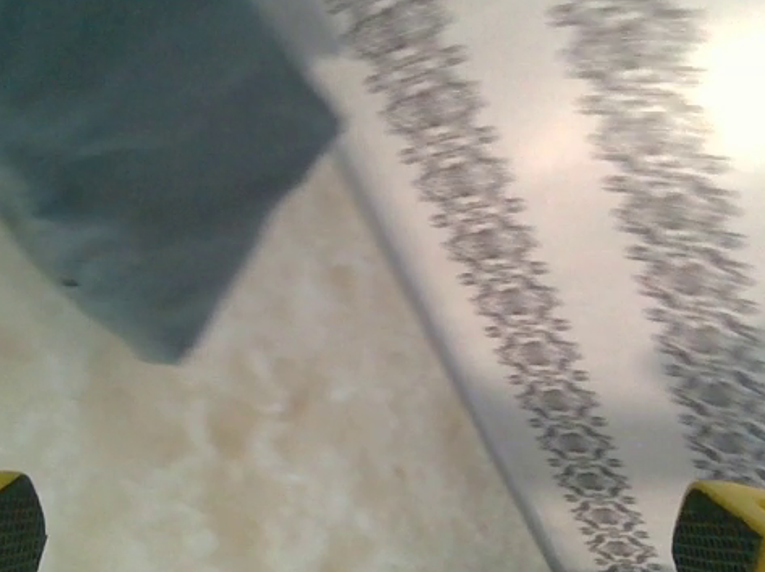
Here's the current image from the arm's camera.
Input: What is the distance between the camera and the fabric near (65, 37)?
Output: About 10.2in.
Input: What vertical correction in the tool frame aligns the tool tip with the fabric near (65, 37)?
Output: Up: 1.9in.
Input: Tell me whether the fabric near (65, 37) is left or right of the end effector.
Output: Left.
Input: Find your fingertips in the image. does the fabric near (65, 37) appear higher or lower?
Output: Higher.
